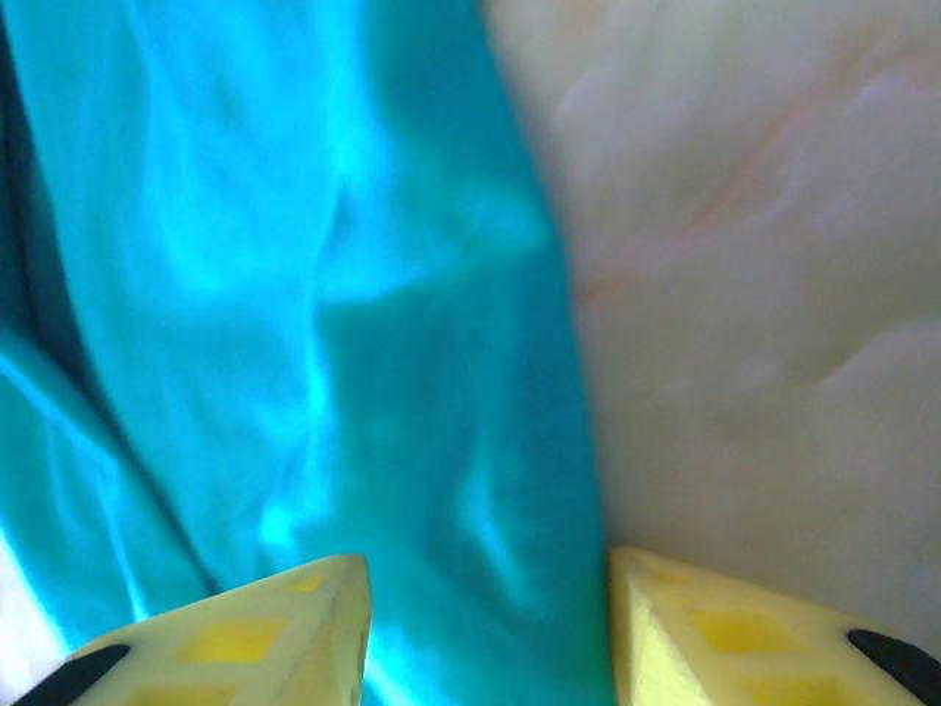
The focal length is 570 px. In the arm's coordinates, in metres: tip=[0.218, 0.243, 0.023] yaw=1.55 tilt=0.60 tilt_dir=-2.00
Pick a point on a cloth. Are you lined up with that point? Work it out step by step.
Cloth: at (288, 341)
Going straight down, the gripper lands at: (499, 564)
Offset right in the picture ≈ -0.050 m
Offset up in the picture ≈ 0.034 m
Picture right, in the arm's axes = (cos(yaw), sin(yaw)) = (cos(1.55), sin(1.55)) = (0.021, 1.000)
Picture up, in the arm's axes = (-sin(yaw), cos(yaw)) = (-1.000, 0.021)
Move = offset right × picture right + offset up × picture up = -0.050 × (0.021, 1.000) + 0.034 × (-1.000, 0.021) = (-0.035, -0.049) m
Goal = tip + move = (0.218, 0.243) + (-0.035, -0.049) = (0.183, 0.194) m
Length of the move = √((-0.035)² + (-0.049)²) = 0.060 m
Lined up (within 0.02 m)? 0.060 ≥ 0.02, so no
